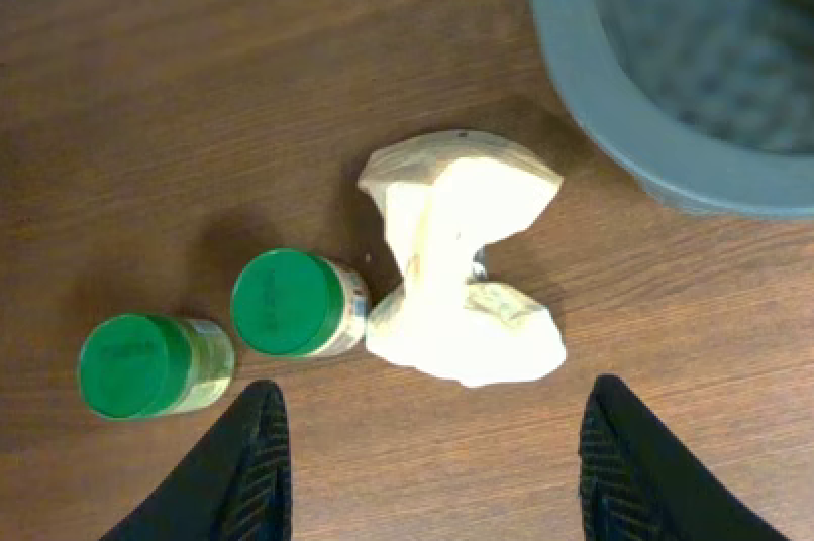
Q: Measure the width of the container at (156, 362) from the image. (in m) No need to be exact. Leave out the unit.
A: 0.06
